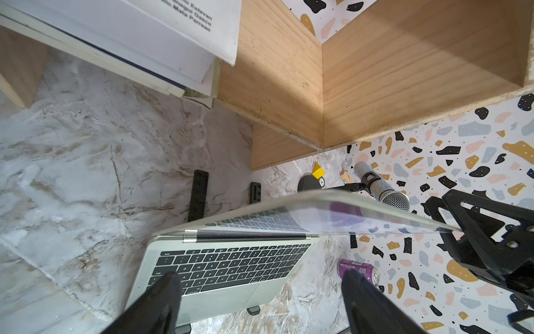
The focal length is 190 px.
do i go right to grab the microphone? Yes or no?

yes

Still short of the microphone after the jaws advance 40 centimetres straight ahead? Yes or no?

no

